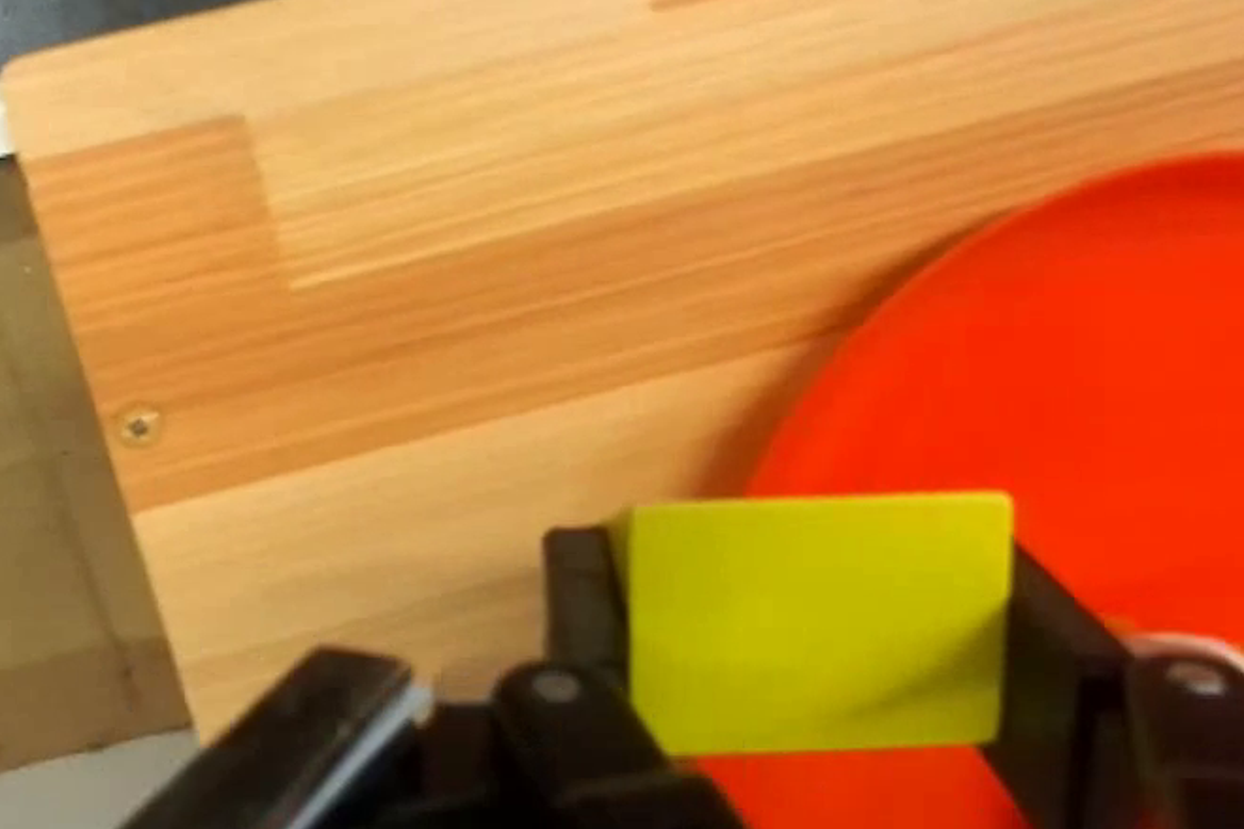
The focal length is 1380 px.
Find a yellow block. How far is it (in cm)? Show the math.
Position in the image: (817, 613)
Endpoints: (813, 499), (822, 753)
Apparent size = sqrt((822 - 813)^2 + (753 - 499)^2) = 254 px
Actual size: about 2.8 cm
Distance from the camera = focal length * actual size / apparent size = 1380 * 2.8 / 254 = 15.2 cm
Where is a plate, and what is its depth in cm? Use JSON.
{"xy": [1241, 366], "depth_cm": 26.2}
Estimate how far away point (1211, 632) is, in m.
0.276
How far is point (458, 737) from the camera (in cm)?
12.5
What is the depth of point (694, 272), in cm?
24.7
